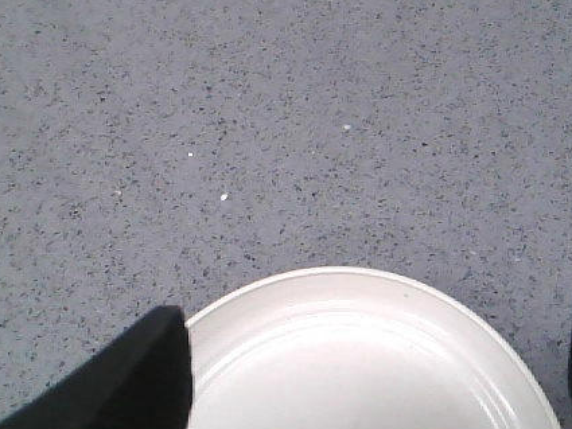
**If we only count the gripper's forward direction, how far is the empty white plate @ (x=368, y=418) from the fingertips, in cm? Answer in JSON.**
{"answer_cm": 13.9}

